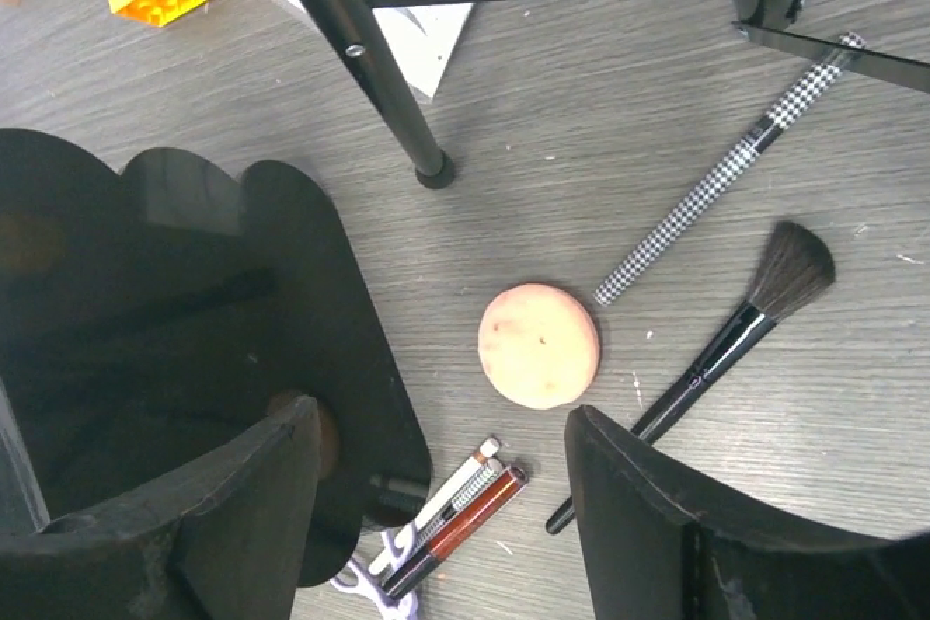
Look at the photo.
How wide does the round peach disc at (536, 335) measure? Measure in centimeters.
5.8 centimeters
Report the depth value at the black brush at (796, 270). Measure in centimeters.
22.2 centimeters
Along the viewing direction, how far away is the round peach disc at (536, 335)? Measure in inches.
11.0 inches
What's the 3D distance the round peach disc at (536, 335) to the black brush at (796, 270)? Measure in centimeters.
10.8 centimeters
